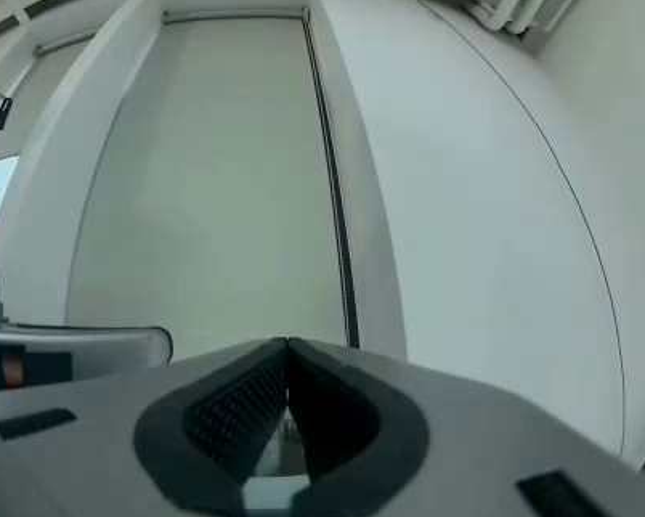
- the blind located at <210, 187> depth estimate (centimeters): 58.0
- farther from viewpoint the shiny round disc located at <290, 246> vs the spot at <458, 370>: Shiny round disc not visible
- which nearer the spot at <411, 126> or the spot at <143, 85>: spot at <411, 126>
